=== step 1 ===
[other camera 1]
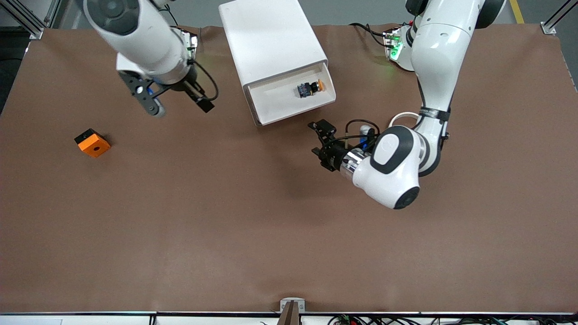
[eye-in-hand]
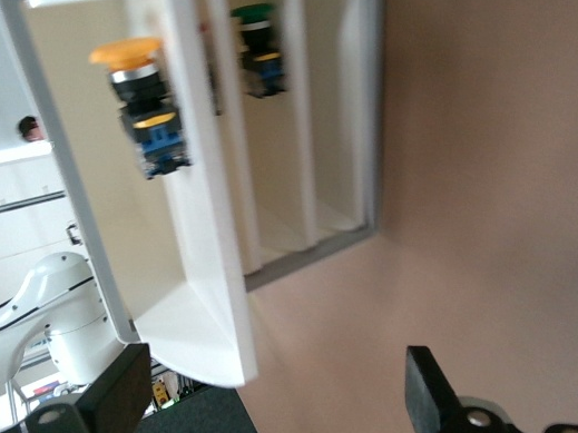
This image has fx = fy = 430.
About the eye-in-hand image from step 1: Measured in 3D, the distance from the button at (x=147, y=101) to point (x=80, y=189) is 8.4 cm.
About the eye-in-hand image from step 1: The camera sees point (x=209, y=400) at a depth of 132.9 cm.
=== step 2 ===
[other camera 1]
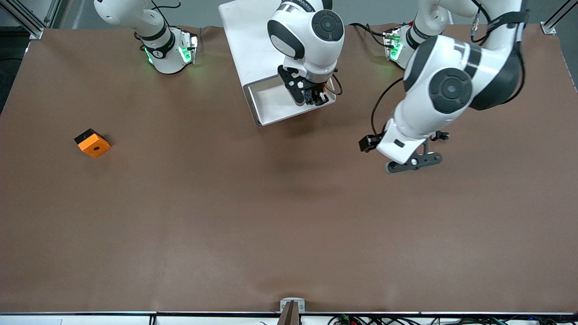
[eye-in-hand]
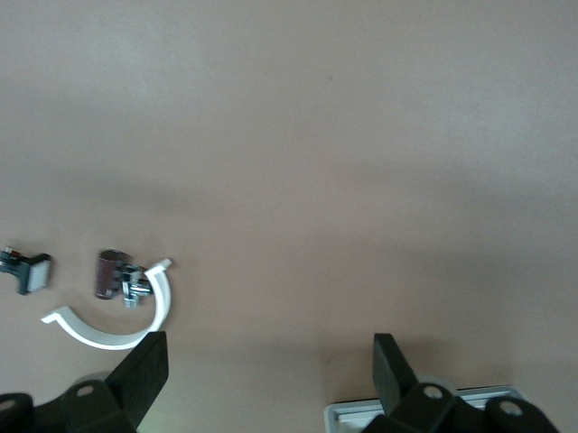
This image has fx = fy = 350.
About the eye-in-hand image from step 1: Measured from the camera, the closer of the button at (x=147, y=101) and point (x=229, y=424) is the button at (x=147, y=101).
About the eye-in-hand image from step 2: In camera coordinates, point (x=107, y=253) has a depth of 45.5 cm.
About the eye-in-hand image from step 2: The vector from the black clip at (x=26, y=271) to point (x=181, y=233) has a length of 20.4 cm.
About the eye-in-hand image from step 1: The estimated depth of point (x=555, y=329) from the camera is 32.7 cm.
